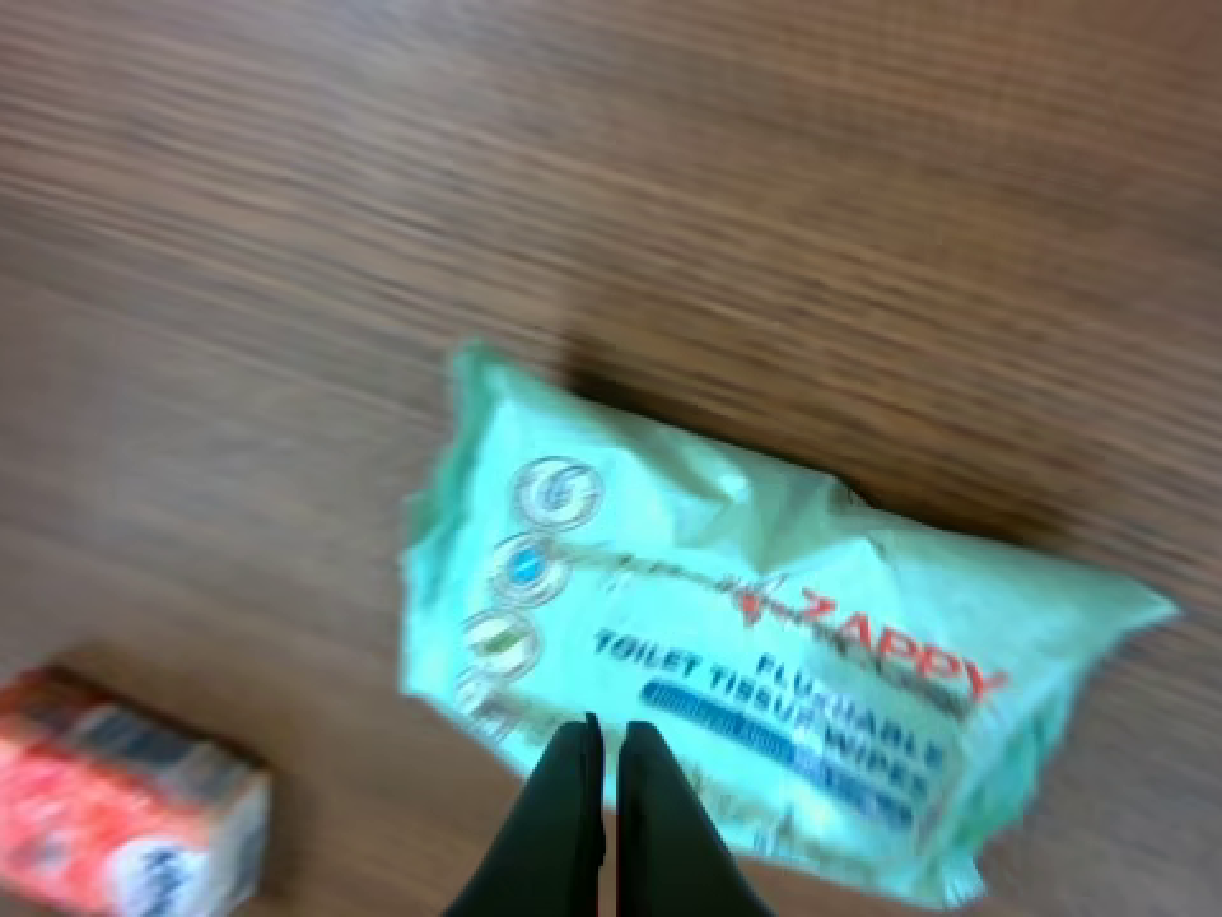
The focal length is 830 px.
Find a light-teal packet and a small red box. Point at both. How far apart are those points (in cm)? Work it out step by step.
Light-teal packet: at (663, 582), depth: about 13.7 cm
Small red box: at (110, 811), depth: about 19.6 cm
Difference across the image: about 14.4 cm
Depth difference = 19.6 - 13.7 = 5.9 cm
Distance = sqrt(difference across the image^2 + depth difference^2) = sqrt(14.4^2 + 5.9^2) = 15.6 cm
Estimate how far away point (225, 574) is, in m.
0.198
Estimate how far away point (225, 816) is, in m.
0.200
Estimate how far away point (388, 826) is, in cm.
21.7
